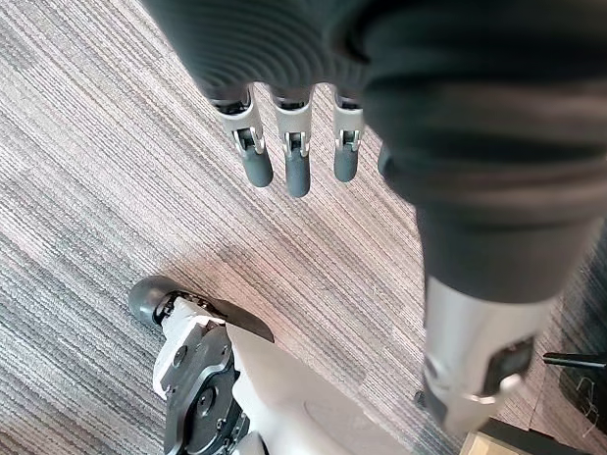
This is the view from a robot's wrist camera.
Query: I want to know how far pixel column 423, row 211 is from the camera. Give it in centimeters. A rough figure will do.
Result: About 6 cm.
Query: Verify: pixel column 30, row 59 has smaller depth from the camera than pixel column 557, row 406. Write 1 for yes and 0 for no.
Result: 1
Query: Compared with pixel column 524, row 309, is pixel column 132, row 245 farther from the camera? Write 1 for yes and 0 for no.
Result: 1
Query: Depth of pixel column 496, row 434 from the viewer, in centimeters? A rough figure will do.
Result: About 36 cm.
Query: depth of pixel column 307, row 119
Give it in centimeters. A rough figure will do.
Result: About 14 cm.
Query: Distance from pixel column 524, row 309 to pixel column 307, row 119, in centimeters? A rough figure will do.
Result: About 12 cm.
Query: dist pixel column 496, row 434 to pixel column 132, row 245, in centimeters? A rough figure will do.
Result: About 53 cm.
Query: How much distance lies between pixel column 423, row 211 and pixel column 557, row 406, point to point, in centimeters? A rough figure will do.
Result: About 83 cm.
